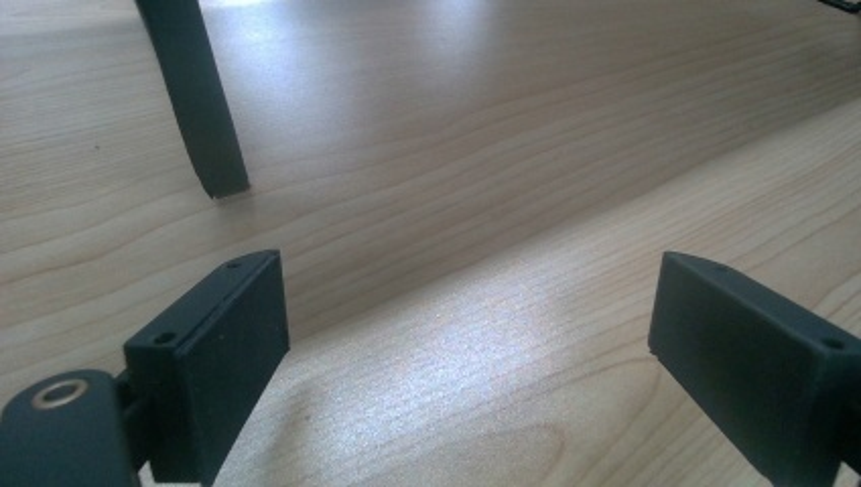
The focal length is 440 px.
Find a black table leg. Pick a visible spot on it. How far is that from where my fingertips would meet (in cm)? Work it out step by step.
Where the fingertips would meet: at (467, 272), depth ≈ 11.4 cm
Black table leg: at (197, 100), depth ≈ 12.4 cm
Ahead = object depth - fingertip depth = 12.4 - 11.4 = 1.0 cm
Right of the fingertips ≈ -7.6 cm
Down from the fingertips ≈ -4.8 cm
Total distance = sqrt(ahead^2 + right^2 + down^2) = sqrt(1.0^2 + (-7.6)^2 + (-4.8)^2) = 9.0 cm
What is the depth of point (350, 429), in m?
0.111
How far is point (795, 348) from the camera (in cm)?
6.2
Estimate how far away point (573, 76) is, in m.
0.235
